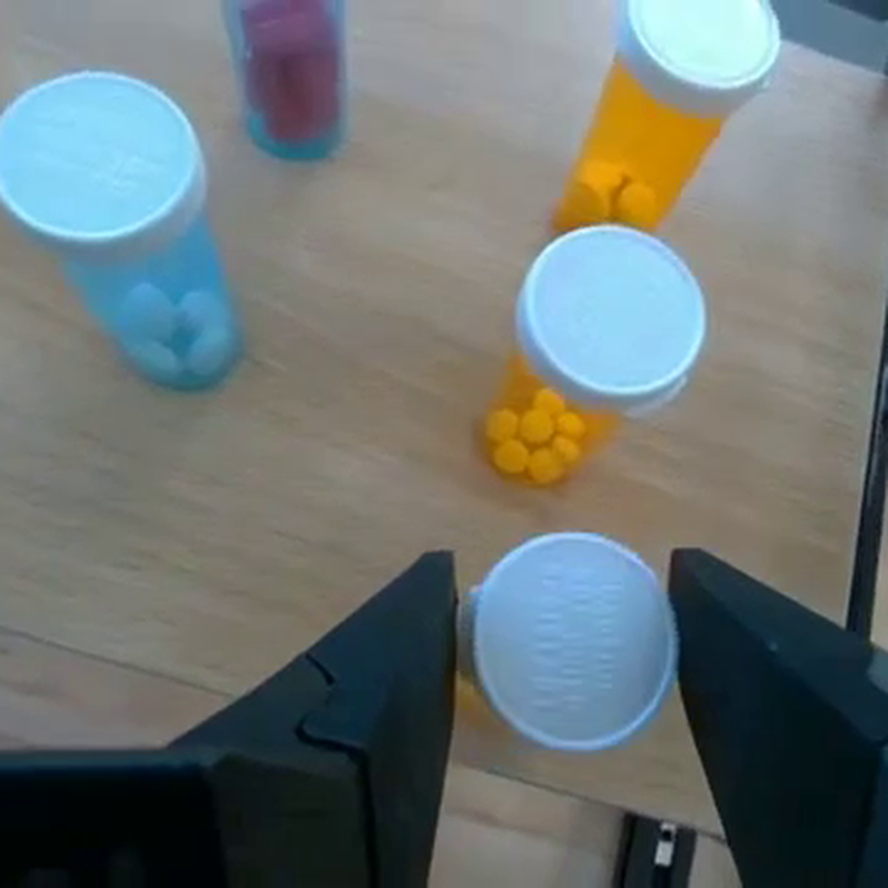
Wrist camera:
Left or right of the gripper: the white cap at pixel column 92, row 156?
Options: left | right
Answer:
left
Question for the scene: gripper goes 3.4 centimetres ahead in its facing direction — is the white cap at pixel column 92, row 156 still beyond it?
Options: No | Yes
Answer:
No
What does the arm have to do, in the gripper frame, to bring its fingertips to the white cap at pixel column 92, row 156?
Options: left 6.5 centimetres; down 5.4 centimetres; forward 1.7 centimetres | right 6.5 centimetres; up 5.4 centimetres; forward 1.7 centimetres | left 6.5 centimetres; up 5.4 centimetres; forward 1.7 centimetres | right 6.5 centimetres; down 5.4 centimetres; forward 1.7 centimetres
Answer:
left 6.5 centimetres; up 5.4 centimetres; forward 1.7 centimetres
